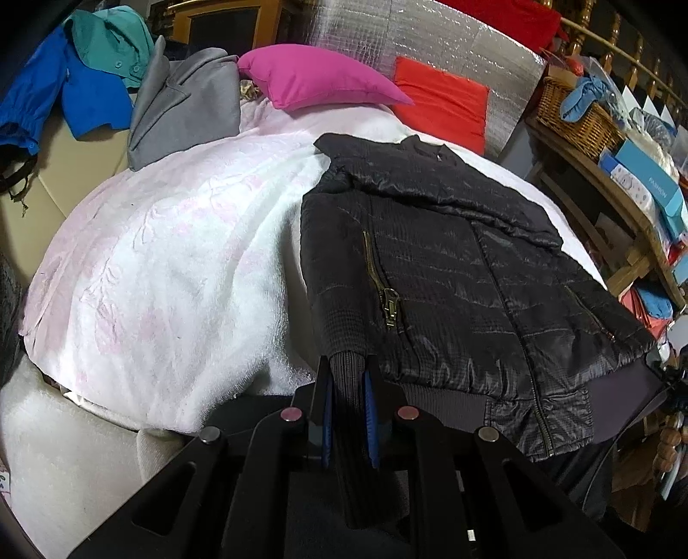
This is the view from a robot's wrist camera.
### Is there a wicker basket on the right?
Yes, a wicker basket sits on the right.

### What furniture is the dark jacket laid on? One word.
Bed

### Please give distance of the spot at pixel (x=502, y=476) from the white-and-pink blanket at (x=172, y=267). Reply in plain English.
Straight line: 308 millimeters.

### Which of these two is further from the camera: the orange cushion at (x=443, y=99), the magenta pillow at (x=318, y=78)? Reply in plain English.
That would be the orange cushion.

### Say the depth of the white-and-pink blanket at (x=172, y=267). Reply in plain English.
Approximately 241 millimeters.

### In this picture, how far from the camera is the spot at pixel (x=353, y=205)? Reply in plain English.
The depth is 276 millimeters.

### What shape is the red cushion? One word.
Square

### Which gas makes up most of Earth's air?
Nitrogen gas

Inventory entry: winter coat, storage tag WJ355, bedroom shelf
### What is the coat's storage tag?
The coat's storage tag is WJ355.

